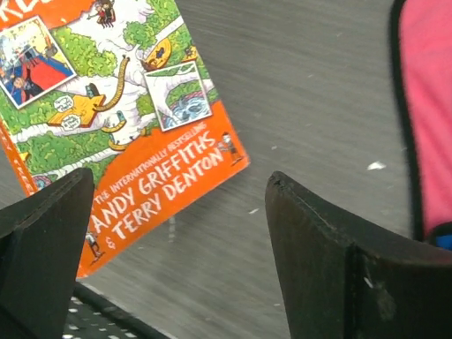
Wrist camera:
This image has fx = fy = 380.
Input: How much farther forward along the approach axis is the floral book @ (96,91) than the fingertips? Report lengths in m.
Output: 0.076
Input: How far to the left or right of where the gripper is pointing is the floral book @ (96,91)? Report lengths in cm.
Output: 4.7 to the left
